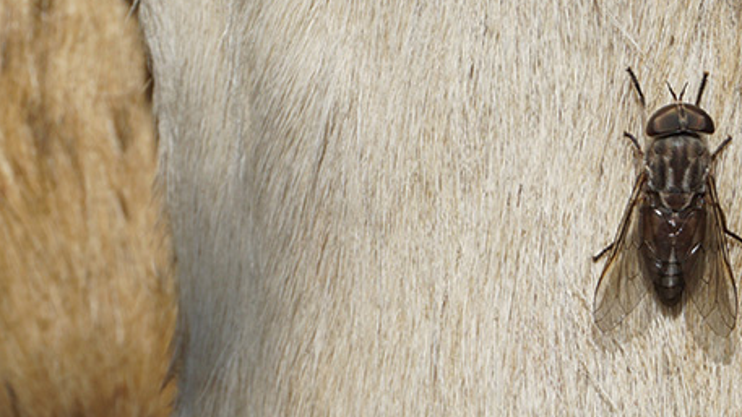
- Give me the depth of the speckled gray fly at pixel (671, 221). Give it in millimetres.
- It's roughly 211 millimetres from the lens.
- Pick the nearer of pixel (658, 374) and pixel (15, 346).
- Pixel (658, 374) is the nearer one.
- Estimate the camera's range to pixel (64, 401). Give it in millimetres.
- Close to 256 millimetres.
